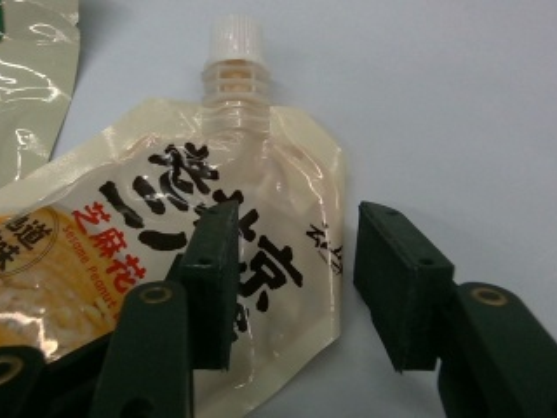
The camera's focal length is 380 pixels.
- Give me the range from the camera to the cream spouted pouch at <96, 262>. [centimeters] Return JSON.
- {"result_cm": 9.5}
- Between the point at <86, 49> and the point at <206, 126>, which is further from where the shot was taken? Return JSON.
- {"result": "point at <86, 49>"}
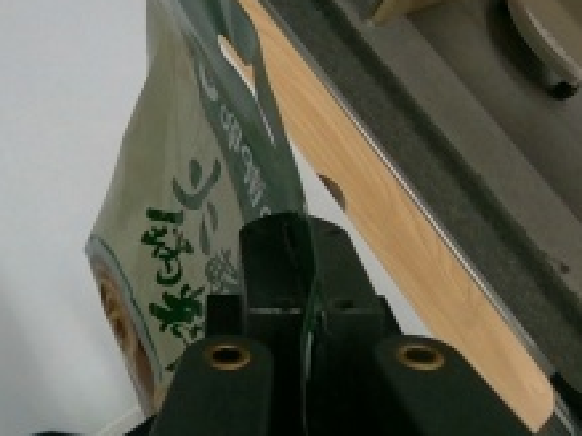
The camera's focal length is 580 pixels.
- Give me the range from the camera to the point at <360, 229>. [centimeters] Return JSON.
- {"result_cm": 49.6}
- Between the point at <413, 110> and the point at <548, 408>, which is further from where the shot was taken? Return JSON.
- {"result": "point at <413, 110>"}
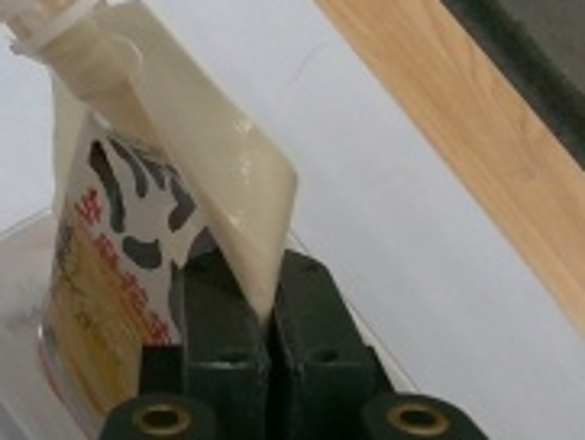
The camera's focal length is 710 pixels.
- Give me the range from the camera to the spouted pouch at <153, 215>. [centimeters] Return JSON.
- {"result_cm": 11.1}
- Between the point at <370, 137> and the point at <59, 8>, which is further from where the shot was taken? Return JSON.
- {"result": "point at <370, 137>"}
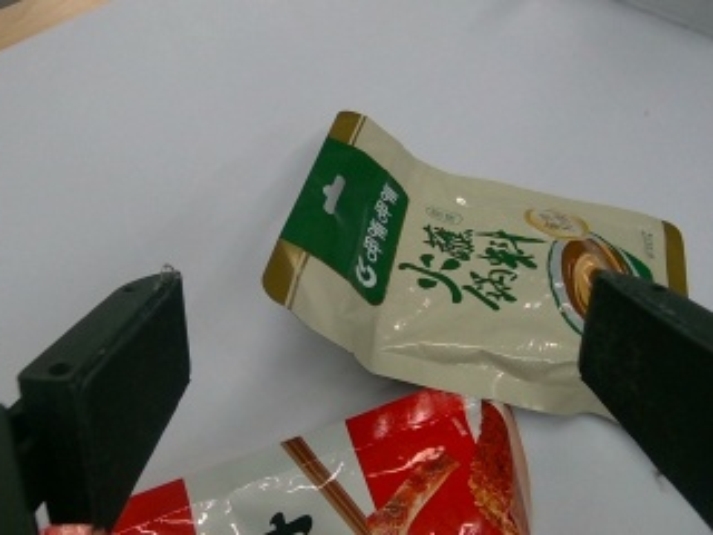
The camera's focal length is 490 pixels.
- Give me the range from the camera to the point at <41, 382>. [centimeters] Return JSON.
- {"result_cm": 6.0}
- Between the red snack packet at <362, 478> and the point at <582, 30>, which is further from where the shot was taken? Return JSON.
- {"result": "point at <582, 30>"}
